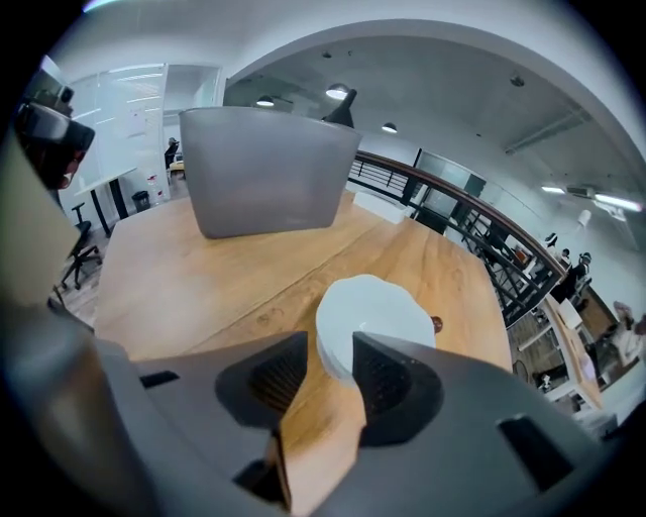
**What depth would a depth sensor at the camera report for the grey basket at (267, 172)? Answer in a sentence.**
The camera sees the grey basket at (267, 172) at a depth of 9.4 in.

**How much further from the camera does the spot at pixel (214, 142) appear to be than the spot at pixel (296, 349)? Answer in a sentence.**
The spot at pixel (214, 142) is more remote from the camera than the spot at pixel (296, 349) by 3.1 in.

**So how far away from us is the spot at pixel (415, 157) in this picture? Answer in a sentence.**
Along the camera's viewing axis, the spot at pixel (415, 157) is 181.5 in out.

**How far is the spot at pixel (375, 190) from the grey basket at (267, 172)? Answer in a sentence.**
The vector from the spot at pixel (375, 190) to the grey basket at (267, 172) has a length of 41.8 in.

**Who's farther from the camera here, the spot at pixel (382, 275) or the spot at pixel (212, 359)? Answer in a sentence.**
Of the spot at pixel (382, 275) and the spot at pixel (212, 359), the camera is farther from the spot at pixel (382, 275).

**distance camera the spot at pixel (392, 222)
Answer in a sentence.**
The spot at pixel (392, 222) is at a depth of 21.6 in.

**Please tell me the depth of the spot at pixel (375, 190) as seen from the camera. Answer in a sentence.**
In this image, the depth of the spot at pixel (375, 190) is roughly 43.7 in.

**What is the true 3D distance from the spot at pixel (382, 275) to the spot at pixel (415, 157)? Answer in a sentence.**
The 3D distance between the spot at pixel (382, 275) and the spot at pixel (415, 157) comes to 255.5 in.

